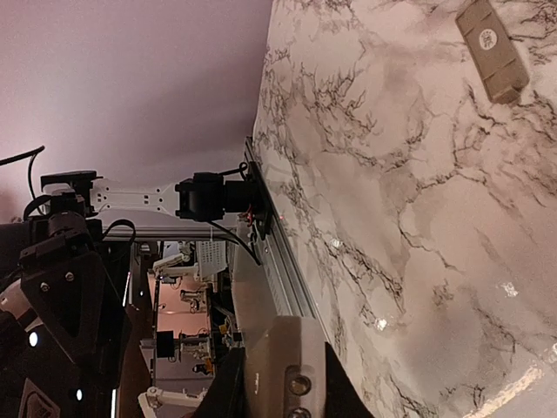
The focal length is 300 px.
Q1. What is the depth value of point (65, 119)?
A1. 0.595 meters

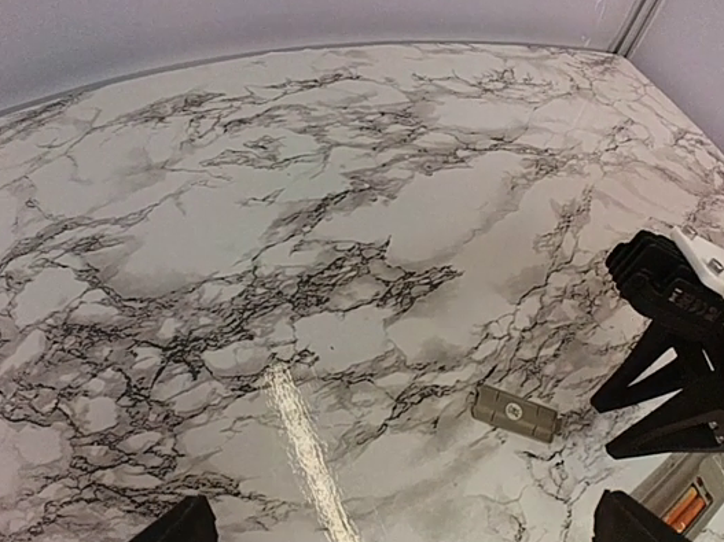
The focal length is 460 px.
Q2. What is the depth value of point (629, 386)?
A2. 0.228 meters

